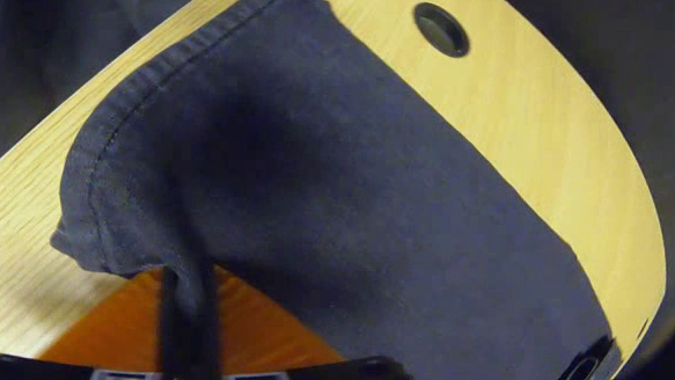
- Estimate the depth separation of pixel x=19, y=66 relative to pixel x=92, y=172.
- Something like 230 millimeters.
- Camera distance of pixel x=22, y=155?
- Roughly 127 millimeters from the viewpoint.
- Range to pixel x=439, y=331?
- Maybe 188 millimeters.
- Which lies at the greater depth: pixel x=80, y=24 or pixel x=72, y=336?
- Pixel x=80, y=24 sits farther back.
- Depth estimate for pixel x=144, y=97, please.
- About 145 millimeters from the camera.
